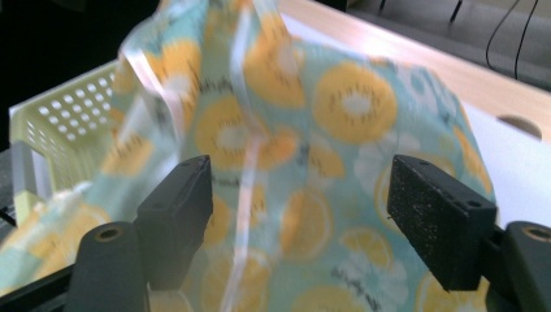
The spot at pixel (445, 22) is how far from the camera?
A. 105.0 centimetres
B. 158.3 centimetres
B.
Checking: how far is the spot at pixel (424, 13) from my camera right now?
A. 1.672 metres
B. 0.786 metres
A.
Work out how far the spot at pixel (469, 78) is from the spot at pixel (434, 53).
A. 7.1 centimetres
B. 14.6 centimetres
A.
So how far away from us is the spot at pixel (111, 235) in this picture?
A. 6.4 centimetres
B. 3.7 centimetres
A.
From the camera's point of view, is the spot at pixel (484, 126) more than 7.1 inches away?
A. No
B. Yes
B.
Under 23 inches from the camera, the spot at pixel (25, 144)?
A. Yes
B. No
A.
